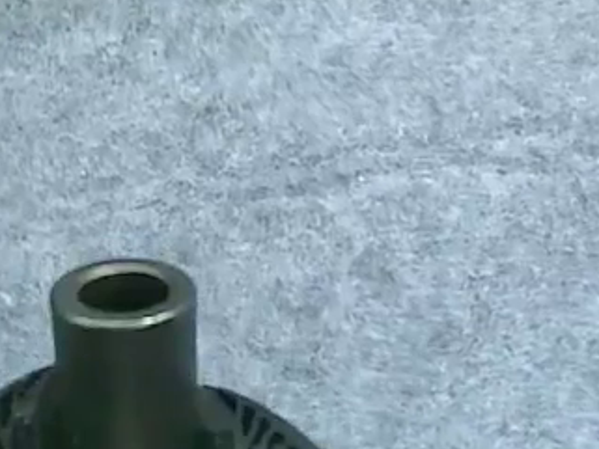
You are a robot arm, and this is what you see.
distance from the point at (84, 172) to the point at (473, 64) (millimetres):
95
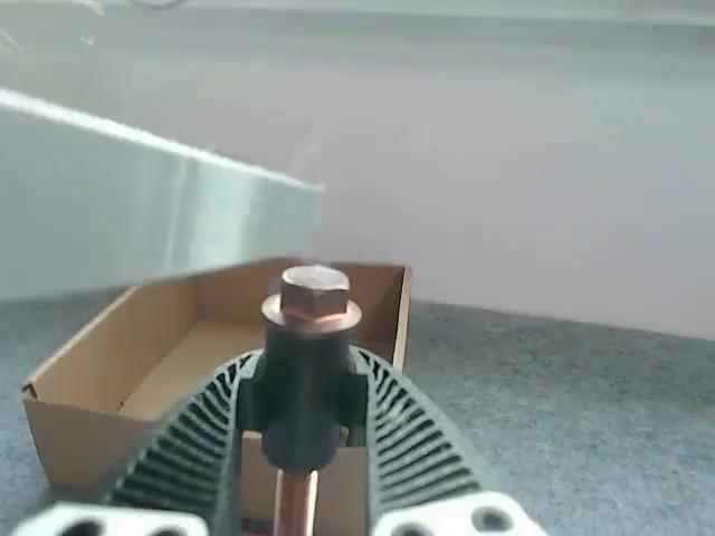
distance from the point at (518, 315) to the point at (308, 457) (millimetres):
391
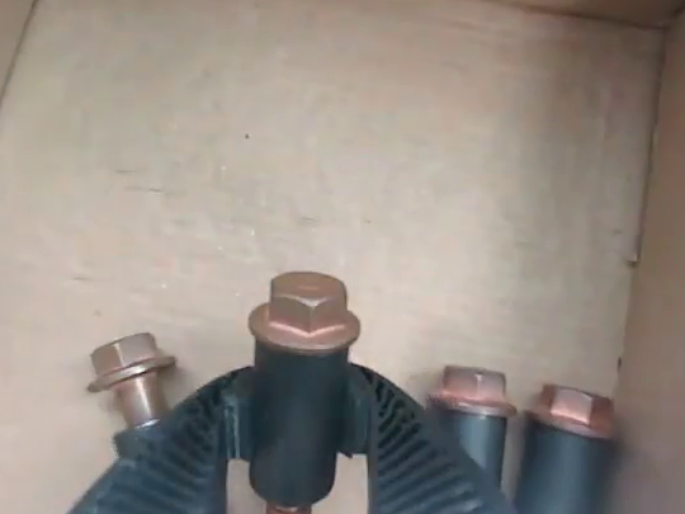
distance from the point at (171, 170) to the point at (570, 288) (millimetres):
126
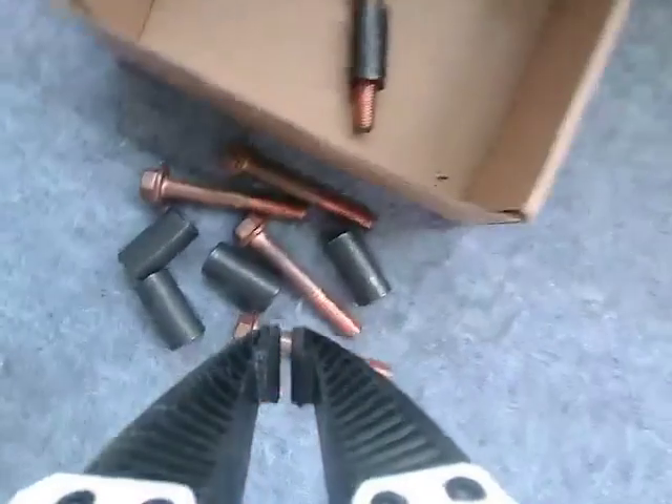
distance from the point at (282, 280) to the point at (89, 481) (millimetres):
156
